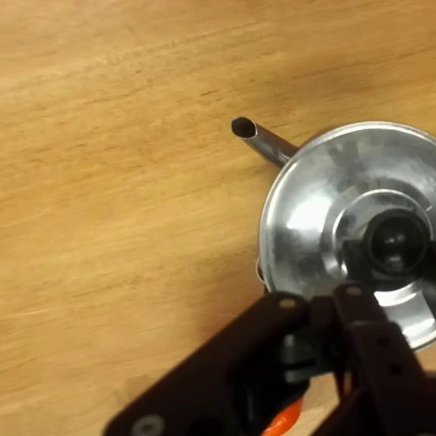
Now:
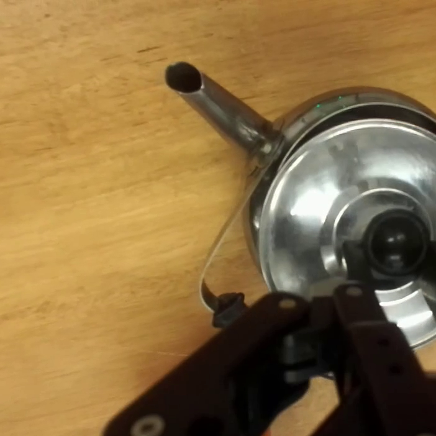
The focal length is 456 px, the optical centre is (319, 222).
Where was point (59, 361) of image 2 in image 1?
[146, 319]
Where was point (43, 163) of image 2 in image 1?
[135, 176]
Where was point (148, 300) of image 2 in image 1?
[209, 275]
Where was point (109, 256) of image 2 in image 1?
[181, 243]
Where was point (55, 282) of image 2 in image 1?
[143, 262]
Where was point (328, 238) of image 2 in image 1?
moved
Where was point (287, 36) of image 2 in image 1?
[310, 78]
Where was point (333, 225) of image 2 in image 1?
moved
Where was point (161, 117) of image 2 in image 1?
[218, 141]
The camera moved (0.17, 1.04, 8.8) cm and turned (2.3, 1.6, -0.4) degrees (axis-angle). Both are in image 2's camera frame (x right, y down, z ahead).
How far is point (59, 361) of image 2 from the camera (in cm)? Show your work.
Same point in image 1: (146, 319)
Lens distortion: small
With the camera's turn undone = (146, 319) rotated by (-2.3, -1.6, 0.4) degrees = (129, 338)
Parallax in x = 129 - 59 = 70 px
Pixels from centre = 129 - 319 = -190 px
Depth = (focal length * move right - pixels from centre * move ahead) / parallax = (456 * 0.17 - (-190) * 8.8) / 70 = (77.52 - (-1672)) / 70 = 1749.52 / 70 = 25.0 cm
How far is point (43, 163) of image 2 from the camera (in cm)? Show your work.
Same point in image 1: (135, 176)
Lens distortion: small
With the camera's turn undone = (135, 176) rotated by (-2.3, -1.6, 0.4) degrees = (121, 193)
Parallax in x = 121 - 43 = 78 px
Pixels from centre = 121 - 319 = -198 px
Depth = (focal length * move right - pixels from centre * move ahead) / parallax = (456 * 0.17 - (-198) * 8.8) / 78 = (77.52 - (-1742.4)) / 78 = 1819.92 / 78 = 23.3 cm
